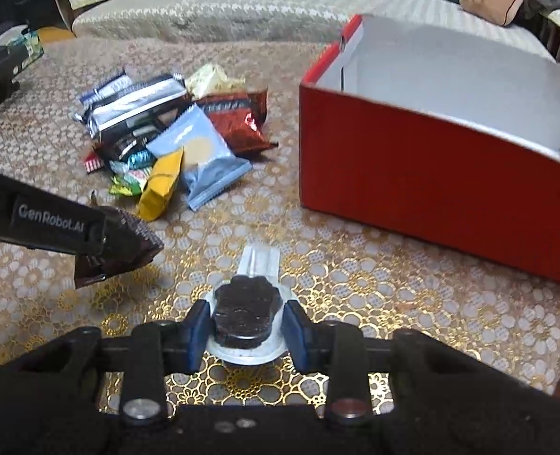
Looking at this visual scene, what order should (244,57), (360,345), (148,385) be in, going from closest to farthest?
(148,385), (360,345), (244,57)

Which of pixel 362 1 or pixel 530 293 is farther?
pixel 362 1

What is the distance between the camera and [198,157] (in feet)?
0.91

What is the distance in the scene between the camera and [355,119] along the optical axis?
0.20 metres

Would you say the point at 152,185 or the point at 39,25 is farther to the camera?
the point at 39,25

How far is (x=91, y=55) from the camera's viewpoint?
0.58 m

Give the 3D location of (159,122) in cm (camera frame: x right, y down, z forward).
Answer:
(-11.8, -10.6, 32.6)

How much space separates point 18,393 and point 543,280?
1.052ft

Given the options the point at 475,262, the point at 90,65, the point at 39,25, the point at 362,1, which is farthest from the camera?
the point at 39,25

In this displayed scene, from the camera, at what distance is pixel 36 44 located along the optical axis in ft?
2.04

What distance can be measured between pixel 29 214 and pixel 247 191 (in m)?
0.21

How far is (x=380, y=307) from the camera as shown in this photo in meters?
0.22

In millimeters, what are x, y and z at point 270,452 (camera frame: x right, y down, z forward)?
(-1, 36, 47)

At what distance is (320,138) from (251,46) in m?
0.40

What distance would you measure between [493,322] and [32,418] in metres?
0.26

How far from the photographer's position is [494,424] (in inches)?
1.87

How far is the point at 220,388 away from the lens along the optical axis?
7.39 inches

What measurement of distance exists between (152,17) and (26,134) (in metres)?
0.92

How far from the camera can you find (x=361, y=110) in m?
0.19

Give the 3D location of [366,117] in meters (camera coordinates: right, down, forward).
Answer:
(0.051, -0.064, 0.194)

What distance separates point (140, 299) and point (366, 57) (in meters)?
0.33

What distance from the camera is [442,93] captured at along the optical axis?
0.35m

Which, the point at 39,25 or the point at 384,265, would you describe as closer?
the point at 384,265
